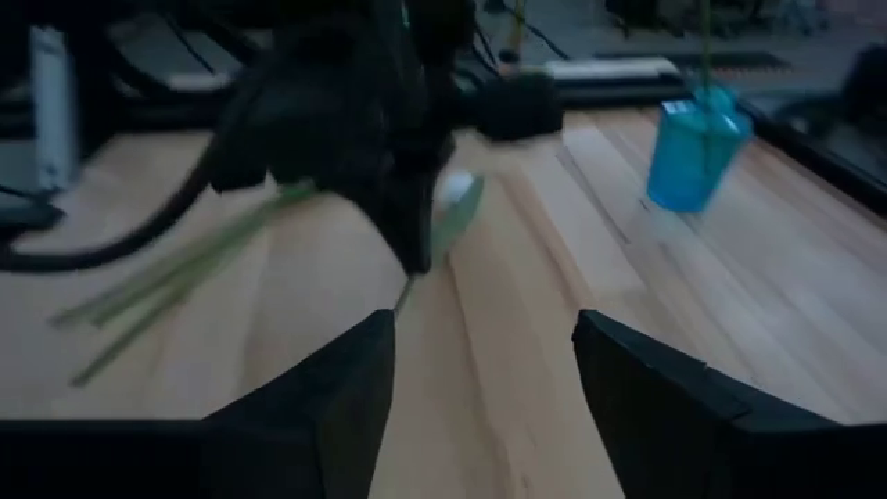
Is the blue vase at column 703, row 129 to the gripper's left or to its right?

right

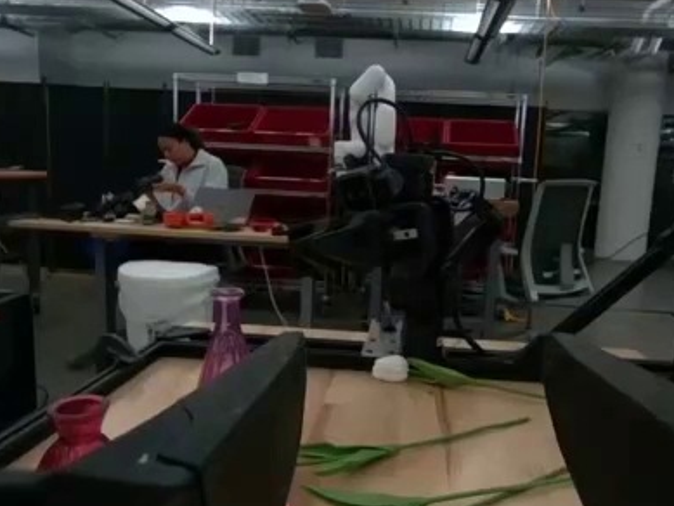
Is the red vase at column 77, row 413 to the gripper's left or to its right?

left

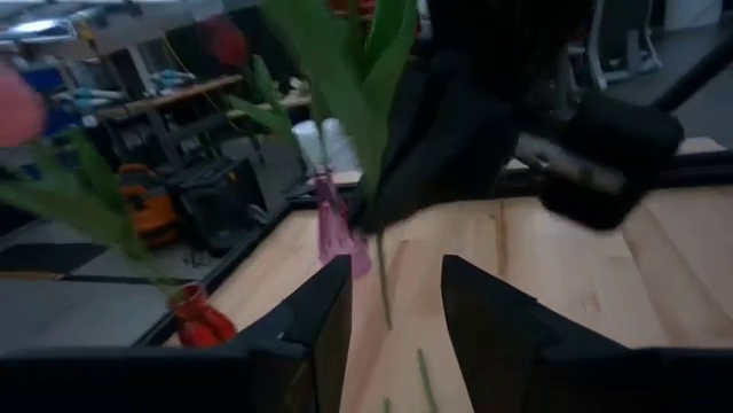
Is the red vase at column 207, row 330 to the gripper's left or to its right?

left

